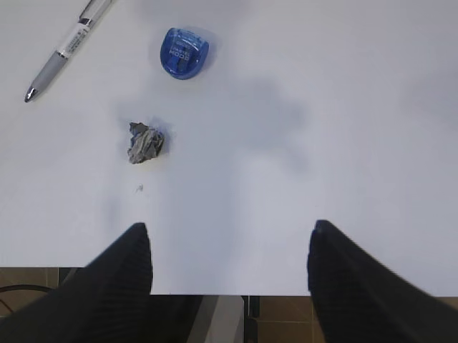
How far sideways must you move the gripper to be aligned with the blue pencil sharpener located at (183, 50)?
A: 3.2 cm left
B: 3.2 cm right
A
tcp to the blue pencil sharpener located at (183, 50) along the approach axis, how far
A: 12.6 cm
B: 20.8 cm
B
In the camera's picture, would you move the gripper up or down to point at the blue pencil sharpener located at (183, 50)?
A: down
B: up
B
